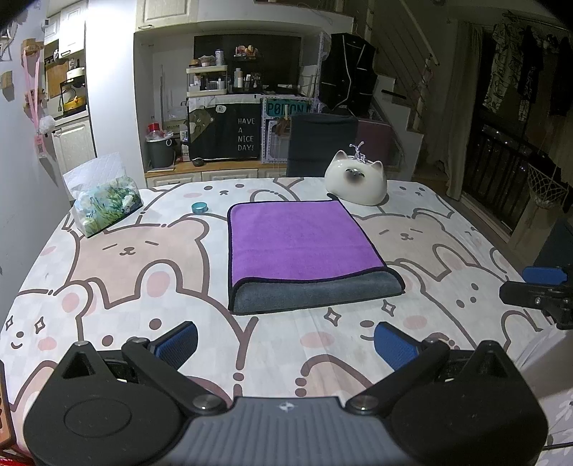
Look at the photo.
Going by depth from the camera, is the purple towel seen at column 301, row 240 the nearer one relative to point column 487, row 196?
A) No
B) Yes
B)
Going by depth from the camera, is point column 296, row 252 the nearer one relative to point column 237, row 46?
A) Yes
B) No
A)
Going by depth from the camera, is point column 340, row 189 the nearer one relative to point column 89, row 260?
A) No
B) Yes
A)
Going by depth from the camera, is point column 320, row 142 the nearer one relative to point column 477, row 204?
A) Yes
B) No
A)
